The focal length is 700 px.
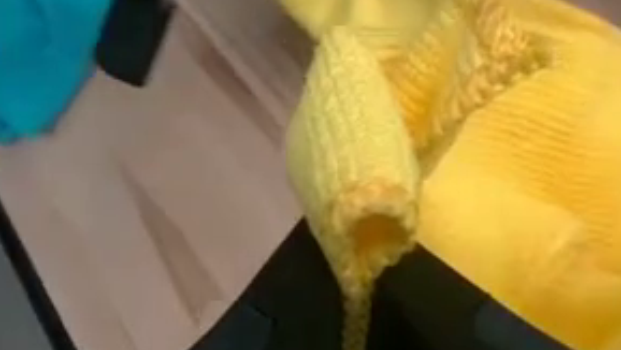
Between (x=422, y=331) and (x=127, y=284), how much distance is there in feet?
1.28

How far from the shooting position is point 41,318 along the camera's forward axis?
492 millimetres

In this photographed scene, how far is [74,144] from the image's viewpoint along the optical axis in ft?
1.52

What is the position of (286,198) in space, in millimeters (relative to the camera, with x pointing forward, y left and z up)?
(358, 13, -12)

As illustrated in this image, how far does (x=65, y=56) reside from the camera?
0.45 meters

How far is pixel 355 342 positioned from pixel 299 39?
27.5 centimetres

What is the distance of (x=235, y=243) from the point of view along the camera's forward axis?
380 mm

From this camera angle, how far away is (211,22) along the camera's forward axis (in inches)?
15.26

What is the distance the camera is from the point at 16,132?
48.5cm

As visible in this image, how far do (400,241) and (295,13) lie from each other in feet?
0.83

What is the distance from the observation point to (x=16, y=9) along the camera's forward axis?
1.469 ft

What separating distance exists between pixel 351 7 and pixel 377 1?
0.01 meters

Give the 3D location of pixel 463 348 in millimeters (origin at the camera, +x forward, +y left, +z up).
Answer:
(65, -14, -16)

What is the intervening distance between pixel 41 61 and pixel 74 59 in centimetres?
2.4

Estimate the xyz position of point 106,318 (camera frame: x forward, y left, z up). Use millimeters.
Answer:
(449, 132, -92)

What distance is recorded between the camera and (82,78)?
0.45m

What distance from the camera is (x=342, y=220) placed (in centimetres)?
8.7
